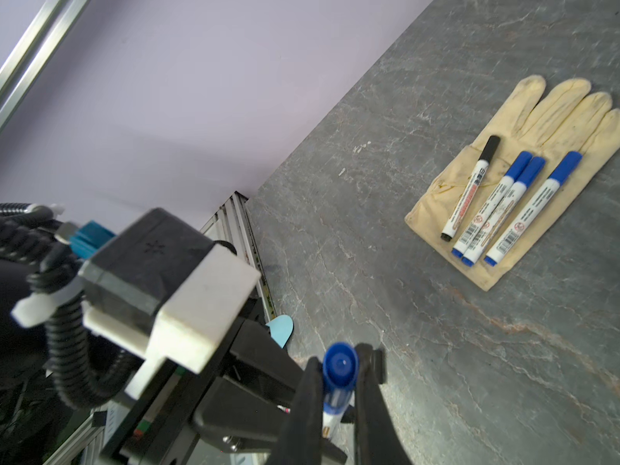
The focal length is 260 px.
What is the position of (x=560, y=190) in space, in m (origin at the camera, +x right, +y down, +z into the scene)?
(0.263, -0.041, 0.245)

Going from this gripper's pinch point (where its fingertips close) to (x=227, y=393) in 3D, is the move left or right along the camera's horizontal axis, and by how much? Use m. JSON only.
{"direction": "left", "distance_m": 0.049}

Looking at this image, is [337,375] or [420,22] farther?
[420,22]

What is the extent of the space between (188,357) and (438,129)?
41.7 cm

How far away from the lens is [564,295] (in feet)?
0.74

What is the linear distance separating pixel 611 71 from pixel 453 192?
21.1 cm

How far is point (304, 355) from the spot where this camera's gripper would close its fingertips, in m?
0.32

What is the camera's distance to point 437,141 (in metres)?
0.37

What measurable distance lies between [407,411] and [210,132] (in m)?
0.58

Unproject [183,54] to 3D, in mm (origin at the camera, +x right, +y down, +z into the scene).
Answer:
(-221, -296, 477)

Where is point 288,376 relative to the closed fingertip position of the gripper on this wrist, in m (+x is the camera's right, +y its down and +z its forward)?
(-0.020, 0.029, 0.057)

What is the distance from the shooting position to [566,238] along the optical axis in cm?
23.8

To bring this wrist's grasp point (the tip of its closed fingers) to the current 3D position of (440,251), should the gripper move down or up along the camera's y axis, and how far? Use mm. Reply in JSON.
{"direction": "up", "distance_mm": 26}

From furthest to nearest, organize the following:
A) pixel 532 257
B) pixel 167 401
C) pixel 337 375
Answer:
pixel 532 257, pixel 167 401, pixel 337 375

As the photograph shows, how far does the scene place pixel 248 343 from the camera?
0.15 metres

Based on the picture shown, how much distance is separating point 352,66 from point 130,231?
24.01 inches

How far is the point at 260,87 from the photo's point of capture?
546 mm

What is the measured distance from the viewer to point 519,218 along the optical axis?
0.827 feet

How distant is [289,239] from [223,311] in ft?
1.34

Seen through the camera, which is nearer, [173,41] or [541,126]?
[541,126]

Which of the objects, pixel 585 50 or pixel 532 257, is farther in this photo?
pixel 585 50

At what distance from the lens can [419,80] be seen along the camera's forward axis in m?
0.44

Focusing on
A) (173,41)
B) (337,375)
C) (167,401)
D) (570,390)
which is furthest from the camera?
(173,41)

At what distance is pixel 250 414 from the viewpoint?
13.7 centimetres

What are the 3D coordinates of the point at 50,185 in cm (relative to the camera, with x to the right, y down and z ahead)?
(-49.1, -8.6, 55.0)

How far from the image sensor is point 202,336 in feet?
0.28

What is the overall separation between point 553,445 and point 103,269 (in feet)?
1.07
